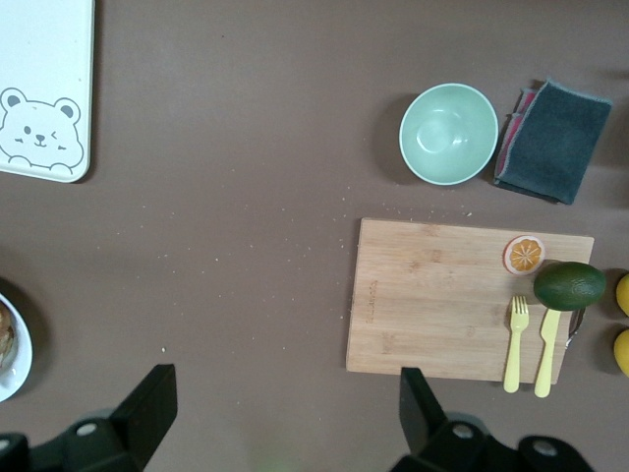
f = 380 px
distance camera to the spot at pixel x=115, y=176	527 millimeters.
distance camera to the spot at pixel x=119, y=134	513 millimeters.
distance camera to the spot at pixel x=115, y=246	551 millimeters.
